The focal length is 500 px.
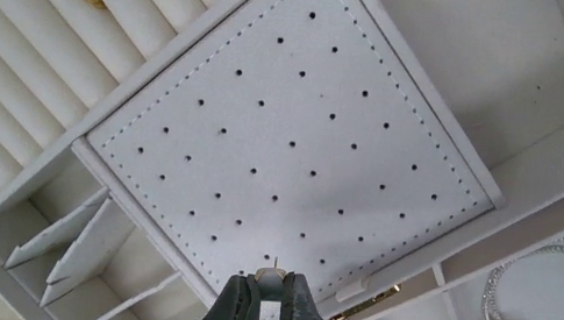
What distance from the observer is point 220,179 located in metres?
0.172

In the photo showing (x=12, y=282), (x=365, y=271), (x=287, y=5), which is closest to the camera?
(x=287, y=5)

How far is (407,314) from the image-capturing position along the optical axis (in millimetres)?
251

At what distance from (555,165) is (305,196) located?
81 mm

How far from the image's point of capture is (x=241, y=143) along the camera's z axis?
0.167 meters

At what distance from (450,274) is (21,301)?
0.178 meters

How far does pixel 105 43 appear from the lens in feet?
0.561

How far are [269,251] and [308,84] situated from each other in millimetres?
61

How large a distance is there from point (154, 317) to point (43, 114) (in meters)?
0.105

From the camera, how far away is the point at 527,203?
149 millimetres

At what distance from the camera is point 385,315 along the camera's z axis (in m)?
0.252

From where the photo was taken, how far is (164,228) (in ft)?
0.593

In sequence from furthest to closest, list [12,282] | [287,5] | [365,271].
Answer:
[12,282], [365,271], [287,5]

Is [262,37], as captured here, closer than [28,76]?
Yes

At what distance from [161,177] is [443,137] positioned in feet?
0.314

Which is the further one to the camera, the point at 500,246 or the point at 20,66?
the point at 500,246

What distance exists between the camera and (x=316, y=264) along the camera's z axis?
0.175m

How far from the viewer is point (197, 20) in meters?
0.155

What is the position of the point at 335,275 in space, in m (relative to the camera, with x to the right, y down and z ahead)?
(0.019, 0.041, 0.174)

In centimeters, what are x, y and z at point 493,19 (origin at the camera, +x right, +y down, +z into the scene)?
(7.2, -4.8, 17.1)

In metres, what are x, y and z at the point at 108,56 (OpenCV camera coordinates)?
(-0.058, -0.034, 0.172)

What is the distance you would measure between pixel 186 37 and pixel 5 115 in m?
0.080

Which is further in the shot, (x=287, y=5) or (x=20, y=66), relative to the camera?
(x=20, y=66)
